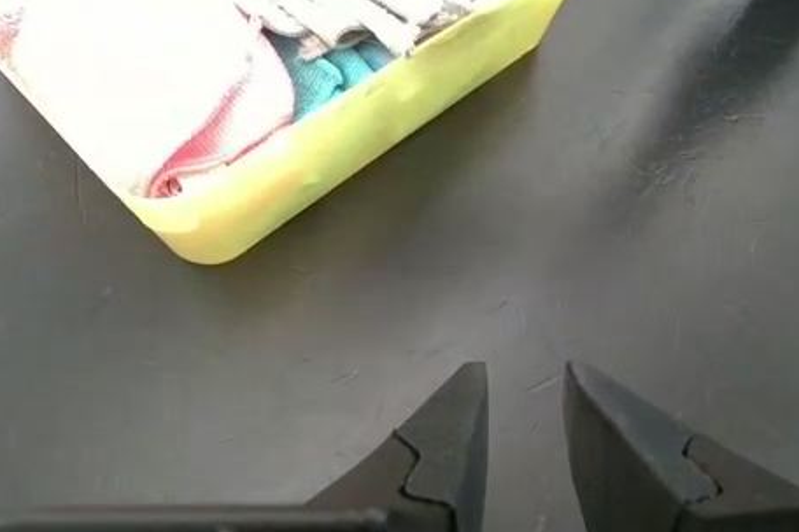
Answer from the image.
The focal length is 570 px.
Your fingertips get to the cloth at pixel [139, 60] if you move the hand 131 millimeters to the left, 65 millimeters up and 121 millimeters forward.
